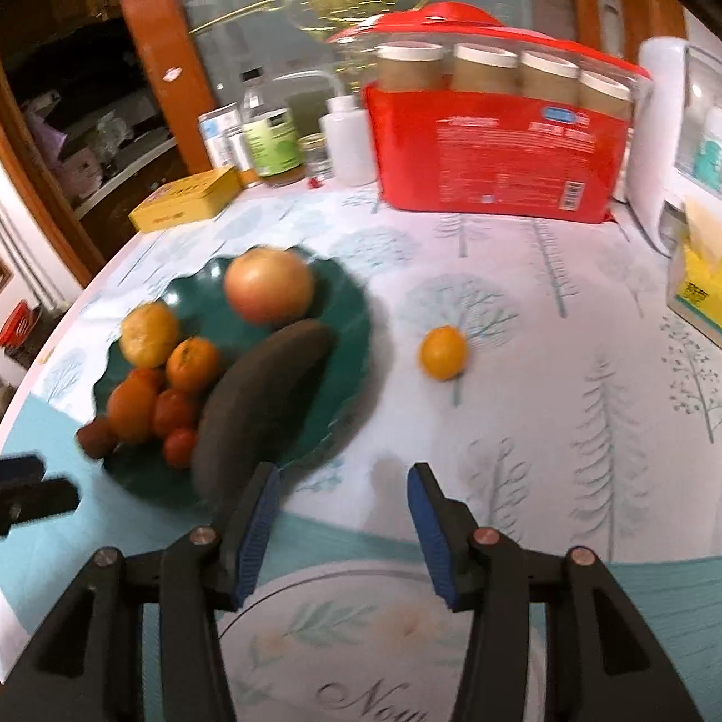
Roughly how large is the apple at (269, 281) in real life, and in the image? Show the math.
Physical size ≈ 5.8 cm
Opposite edges: (261, 326), (276, 248)
Size in the image = √((276 − 261)² + (326 − 248)²) = 79 px
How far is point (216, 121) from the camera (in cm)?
42.8
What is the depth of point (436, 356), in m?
0.201
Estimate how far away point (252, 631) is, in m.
0.149
